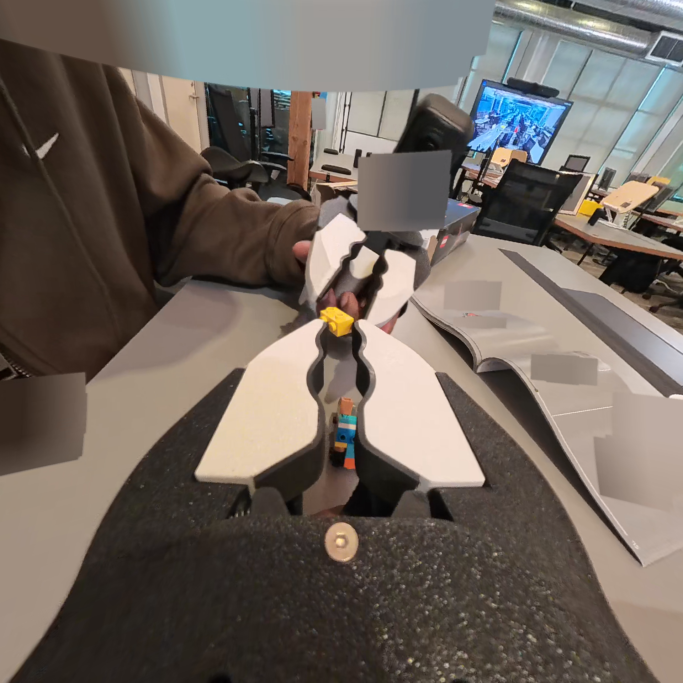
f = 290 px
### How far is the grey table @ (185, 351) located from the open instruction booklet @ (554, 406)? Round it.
Approx. 13 inches

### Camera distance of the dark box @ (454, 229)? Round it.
Approx. 20 inches

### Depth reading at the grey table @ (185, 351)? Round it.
Approx. 10 inches

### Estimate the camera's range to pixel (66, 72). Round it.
Approx. 8 inches

